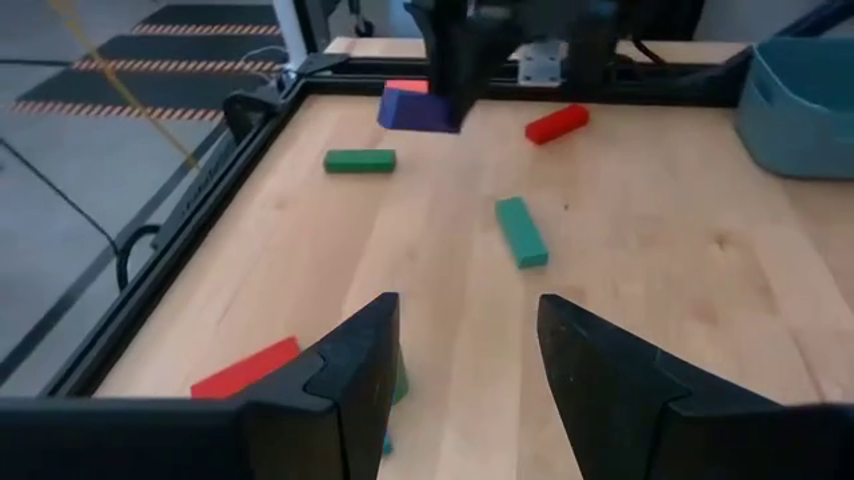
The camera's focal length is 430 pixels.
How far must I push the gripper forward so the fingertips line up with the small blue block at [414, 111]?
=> about 0.225m
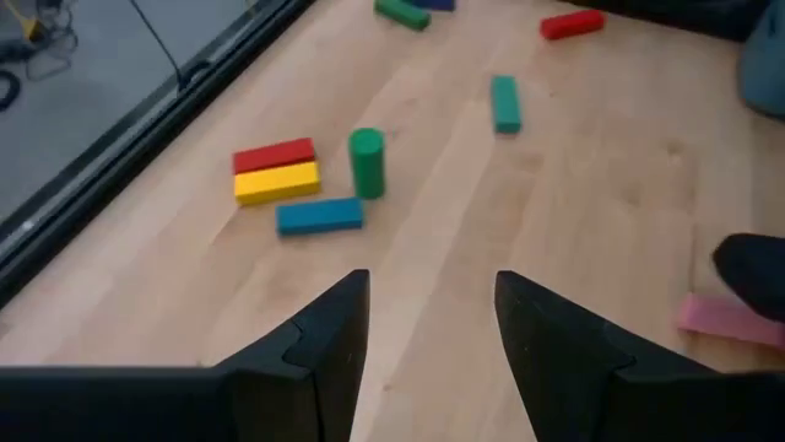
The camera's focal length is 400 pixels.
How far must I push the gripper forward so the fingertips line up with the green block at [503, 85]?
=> about 0.355m
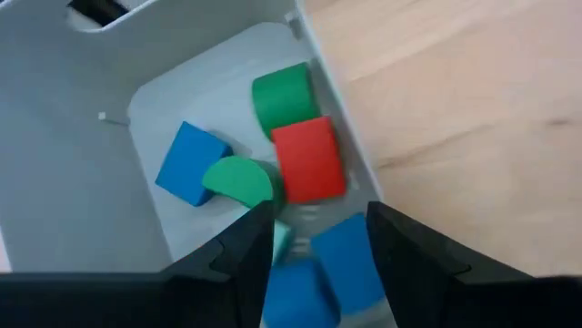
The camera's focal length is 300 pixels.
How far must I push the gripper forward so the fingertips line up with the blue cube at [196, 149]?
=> about 0.053m
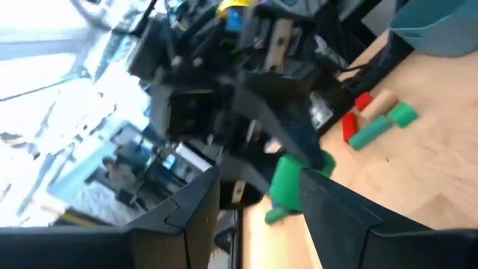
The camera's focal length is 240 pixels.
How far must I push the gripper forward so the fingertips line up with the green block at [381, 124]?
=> about 0.289m
